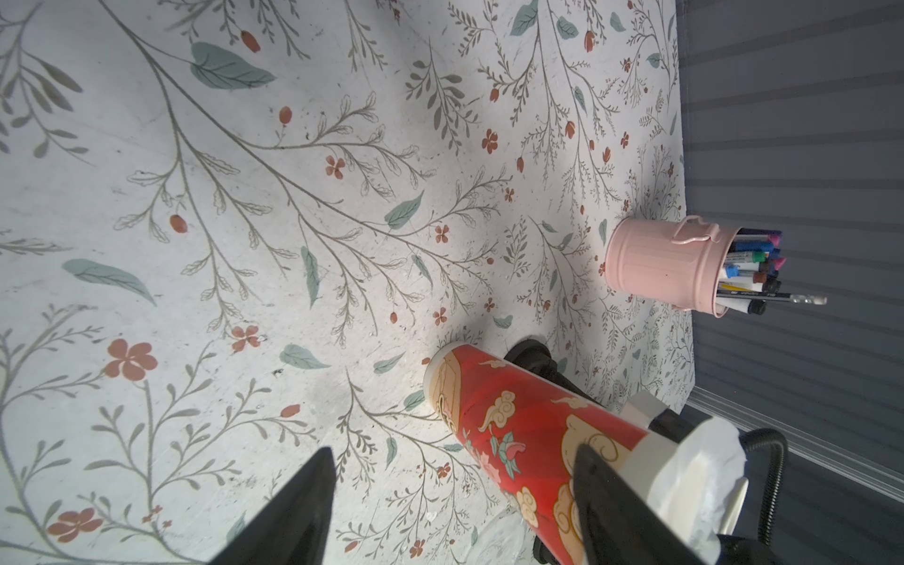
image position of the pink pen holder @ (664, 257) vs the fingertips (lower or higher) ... Higher
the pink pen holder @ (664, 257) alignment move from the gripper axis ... Right 23.4 centimeters; down 4.6 centimeters
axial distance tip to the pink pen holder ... 25.8 centimeters
